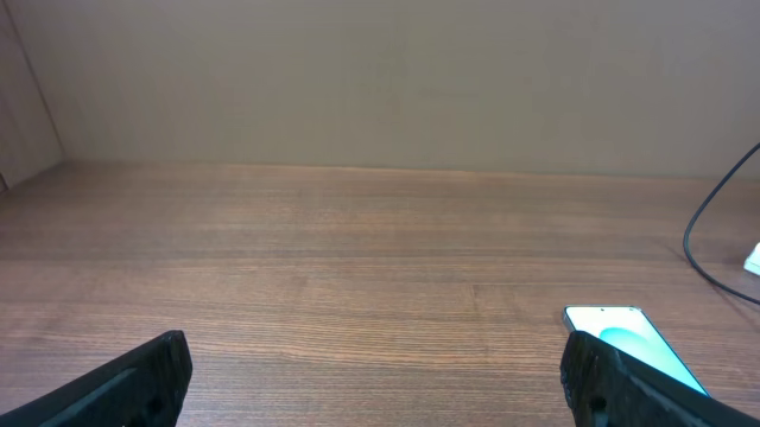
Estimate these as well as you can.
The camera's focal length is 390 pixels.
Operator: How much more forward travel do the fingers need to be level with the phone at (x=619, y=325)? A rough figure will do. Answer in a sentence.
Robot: Counting only the direction the gripper points, the phone at (x=619, y=325) is ahead of the jaw tips by 0.18 meters.
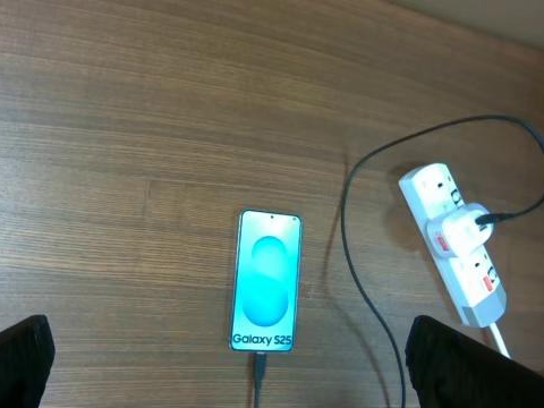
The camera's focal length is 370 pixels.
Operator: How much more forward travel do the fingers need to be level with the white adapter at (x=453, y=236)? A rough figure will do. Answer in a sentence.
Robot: Counting only the direction the gripper points, the white adapter at (x=453, y=236) is ahead of the jaw tips by 0.28 meters.
